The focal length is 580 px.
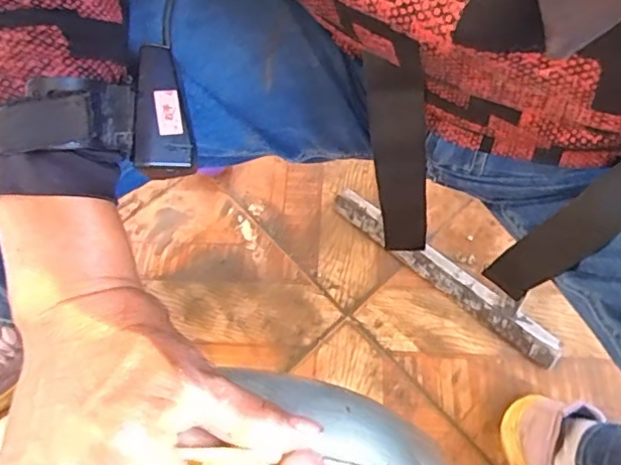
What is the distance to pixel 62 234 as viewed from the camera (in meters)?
0.28

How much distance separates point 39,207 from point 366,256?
521 millimetres

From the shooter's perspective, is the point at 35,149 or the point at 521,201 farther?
the point at 521,201

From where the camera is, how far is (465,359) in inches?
27.41

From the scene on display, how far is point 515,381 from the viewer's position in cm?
68.4

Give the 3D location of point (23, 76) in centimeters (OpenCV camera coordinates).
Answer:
(-13.6, -7.4, 26.6)

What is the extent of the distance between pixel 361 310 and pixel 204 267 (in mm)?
206

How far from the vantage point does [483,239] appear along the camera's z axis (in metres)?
0.76

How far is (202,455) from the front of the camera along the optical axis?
0.27m

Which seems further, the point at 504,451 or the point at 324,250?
the point at 324,250

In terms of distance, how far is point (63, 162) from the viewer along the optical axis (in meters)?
0.27

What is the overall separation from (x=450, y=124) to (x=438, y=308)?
0.42m

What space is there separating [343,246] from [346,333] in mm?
111

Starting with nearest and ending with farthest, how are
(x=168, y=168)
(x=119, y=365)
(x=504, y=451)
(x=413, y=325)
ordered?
(x=119, y=365) < (x=168, y=168) < (x=504, y=451) < (x=413, y=325)

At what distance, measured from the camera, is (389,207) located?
0.41 m

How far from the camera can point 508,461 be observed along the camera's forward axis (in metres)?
0.64

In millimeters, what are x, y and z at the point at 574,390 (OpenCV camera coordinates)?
(282, 162, 664)

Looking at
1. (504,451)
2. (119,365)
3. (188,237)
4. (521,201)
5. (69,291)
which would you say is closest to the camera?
(119,365)

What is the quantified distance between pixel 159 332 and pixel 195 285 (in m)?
0.48

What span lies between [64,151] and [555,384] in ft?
1.93

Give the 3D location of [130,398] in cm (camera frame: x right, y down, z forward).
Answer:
(-6.9, 6.1, 23.9)

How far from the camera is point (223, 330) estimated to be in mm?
723

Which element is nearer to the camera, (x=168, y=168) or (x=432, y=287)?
(x=168, y=168)
